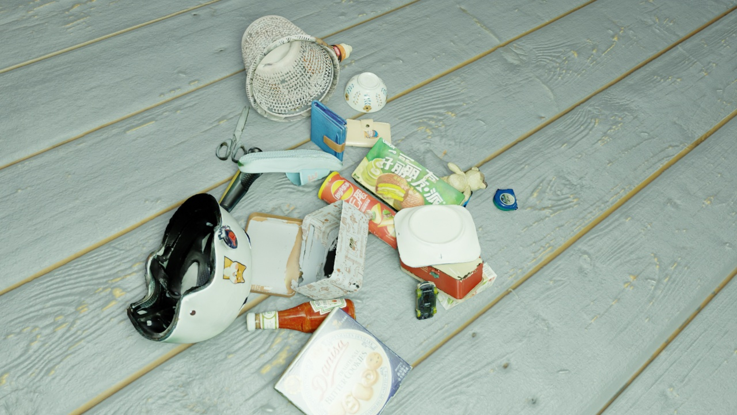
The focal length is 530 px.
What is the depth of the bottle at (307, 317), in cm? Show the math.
Edges: (247, 329), (355, 308)
True span ≈ 21.0 cm
Span in pixels = √((355 − 247)² + (329 − 308)²) = 110 px
Distance from the camera = focal length × true span / span in pixels = 530 × 21.0 / 110 = 101.2 cm
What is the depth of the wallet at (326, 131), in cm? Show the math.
Edges: (314, 100), (341, 161)
True span ≈ 15.2 cm
Span in pixels = √((341 − 314)² + (161 − 100)²) = 67 px
Distance from the camera = focal length × true span / span in pixels = 530 × 15.2 / 67 = 120.2 cm
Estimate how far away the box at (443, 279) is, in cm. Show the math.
Edges: (400, 266), (483, 263)
True span ≈ 16.8 cm
Span in pixels = √((483 − 400)² + (266 − 263)²) = 83 px
Distance from the camera = focal length × true span / span in pixels = 530 × 16.8 / 83 = 107.3 cm
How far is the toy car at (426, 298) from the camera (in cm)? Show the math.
Edges: (426, 281), (425, 319)
True span ≈ 7.5 cm
Span in pixels = √((426 − 425)² + (319 − 281)²) = 38 px
Distance from the camera = focal length × true span / span in pixels = 530 × 7.5 / 38 = 104.6 cm
